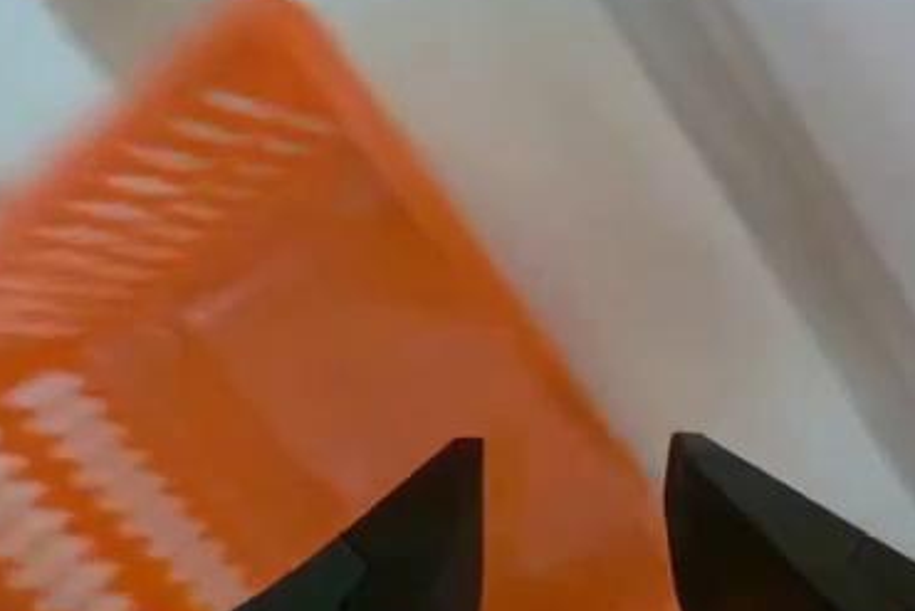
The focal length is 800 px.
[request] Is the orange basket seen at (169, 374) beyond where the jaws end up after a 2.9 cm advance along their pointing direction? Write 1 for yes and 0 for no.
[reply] 1
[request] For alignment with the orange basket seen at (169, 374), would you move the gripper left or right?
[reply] left
